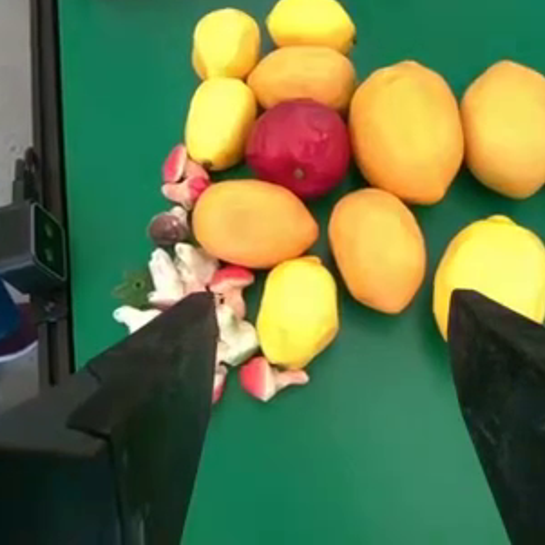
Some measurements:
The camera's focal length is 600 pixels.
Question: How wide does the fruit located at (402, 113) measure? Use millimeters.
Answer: Roughly 71 mm.

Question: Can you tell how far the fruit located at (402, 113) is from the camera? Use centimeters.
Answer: Roughly 38.0 cm.

